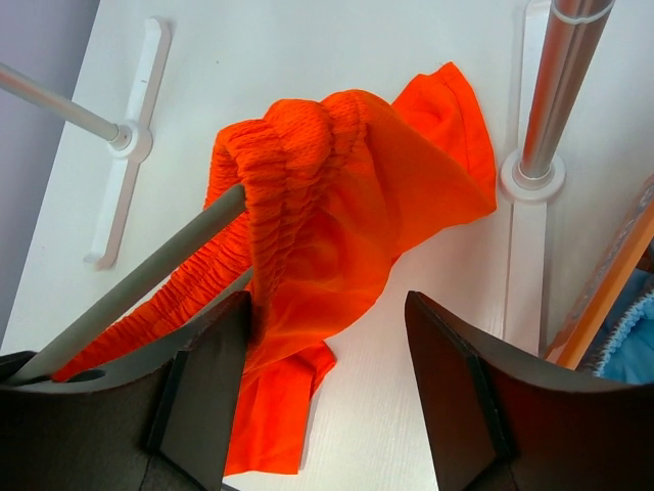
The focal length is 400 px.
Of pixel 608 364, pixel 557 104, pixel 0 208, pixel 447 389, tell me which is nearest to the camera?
pixel 447 389

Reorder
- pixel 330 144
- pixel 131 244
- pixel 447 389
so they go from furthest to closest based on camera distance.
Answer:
pixel 131 244, pixel 330 144, pixel 447 389

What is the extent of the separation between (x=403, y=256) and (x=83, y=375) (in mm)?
374

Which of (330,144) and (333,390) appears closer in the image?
(330,144)

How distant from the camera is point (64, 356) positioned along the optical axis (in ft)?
0.442

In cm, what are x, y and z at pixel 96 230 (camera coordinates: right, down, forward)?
(-32.9, -2.7, 55.6)

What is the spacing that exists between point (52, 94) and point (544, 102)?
0.502 meters

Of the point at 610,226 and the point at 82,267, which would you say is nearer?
the point at 610,226

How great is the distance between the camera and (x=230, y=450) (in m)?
0.448

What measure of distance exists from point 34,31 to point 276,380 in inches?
25.14

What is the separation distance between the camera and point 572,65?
196 mm

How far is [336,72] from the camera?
1.606 feet

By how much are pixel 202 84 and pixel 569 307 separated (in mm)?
527

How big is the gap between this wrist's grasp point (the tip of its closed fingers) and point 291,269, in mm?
21

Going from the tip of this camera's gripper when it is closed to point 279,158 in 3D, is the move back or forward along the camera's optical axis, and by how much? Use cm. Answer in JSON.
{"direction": "back", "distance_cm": 2.9}

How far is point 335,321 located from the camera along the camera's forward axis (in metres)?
0.202

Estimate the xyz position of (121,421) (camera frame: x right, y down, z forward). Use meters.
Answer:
(-0.032, 0.026, 0.060)

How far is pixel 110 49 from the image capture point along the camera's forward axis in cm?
62.9

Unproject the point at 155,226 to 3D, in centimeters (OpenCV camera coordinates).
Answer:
(-24.0, -3.2, 54.5)

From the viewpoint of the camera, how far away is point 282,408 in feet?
1.434

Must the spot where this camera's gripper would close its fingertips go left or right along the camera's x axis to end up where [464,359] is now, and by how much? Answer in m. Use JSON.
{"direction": "right", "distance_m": 0.031}

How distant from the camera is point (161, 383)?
0.247 feet

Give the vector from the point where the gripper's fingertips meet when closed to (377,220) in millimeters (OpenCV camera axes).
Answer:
(21, -32, 19)

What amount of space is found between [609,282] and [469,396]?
193mm

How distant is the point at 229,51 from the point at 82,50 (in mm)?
315

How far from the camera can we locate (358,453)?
413mm

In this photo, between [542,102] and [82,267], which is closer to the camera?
[542,102]
